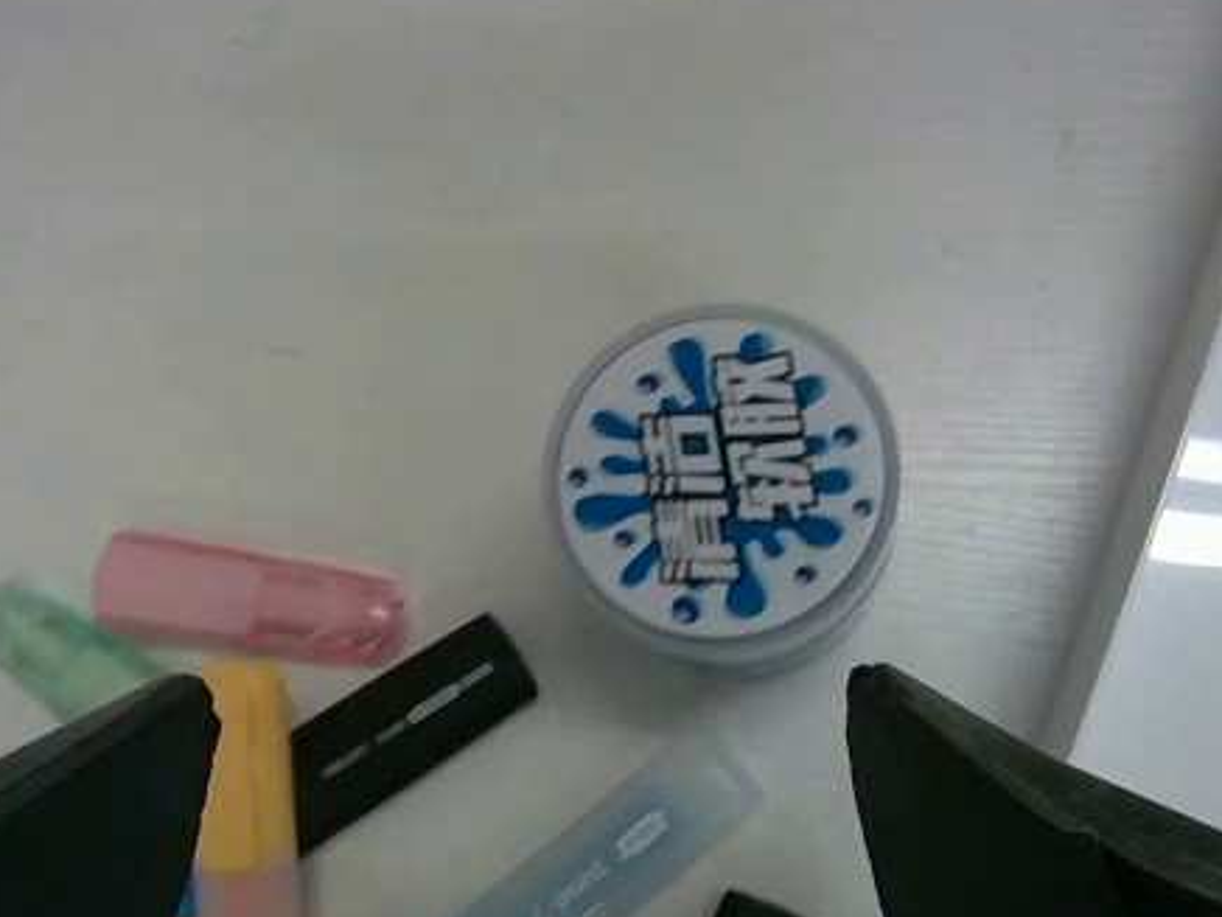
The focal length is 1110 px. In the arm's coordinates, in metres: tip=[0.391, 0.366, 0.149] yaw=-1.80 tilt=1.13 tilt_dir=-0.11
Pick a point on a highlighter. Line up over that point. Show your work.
Highlighter: pixel (620, 853)
Going straight down, the gripper lands at: (666, 750)
Offset right in the picture ≈ -0.010 m
Offset up in the picture ≈ -0.023 m
Picture right, in the arm's axes = (cos(yaw), sin(yaw)) = (cos(-1.80), sin(-1.80)) = (-0.227, -0.974)
Picture up, in the arm's axes = (-sin(yaw), cos(yaw)) = (0.974, -0.227)
Move = offset right * picture right + offset up * picture up = -0.010 * (-0.227, -0.974) + (-0.023) * (0.974, -0.227) = (-0.020, 0.015) m
Goal = tip + move = (0.391, 0.366) + (-0.020, 0.015) = (0.371, 0.381) m
Distance to move = sqrt((-0.020)^2 + 0.015^2) = 0.025 m
Lined up before the move (within 0.02 m)? 0.025 >= 0.02, so no
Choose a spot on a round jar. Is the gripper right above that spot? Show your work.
Round jar: pixel (718, 494)
Going straight down, the gripper lands at: (666, 750)
Offset right in the picture ≈ 0.021 m
Offset up in the picture ≈ 0.040 m
Picture right, in the arm's axes = (cos(yaw), sin(yaw)) = (cos(-1.80), sin(-1.80)) = (-0.227, -0.974)
Picture up, in the arm's axes = (-sin(yaw), cos(yaw)) = (0.974, -0.227)
Move = offset right * picture right + offset up * picture up = 0.021 * (-0.227, -0.974) + 0.040 * (0.974, -0.227) = (0.034, -0.030) m
Goal = tip + move = (0.391, 0.366) + (0.034, -0.030) = (0.425, 0.336) m
Distance to move = sqrt(0.034^2 + (-0.030)^2) = 0.045 m
Lined up (within 0.02 m)? 0.045 >= 0.02, so no
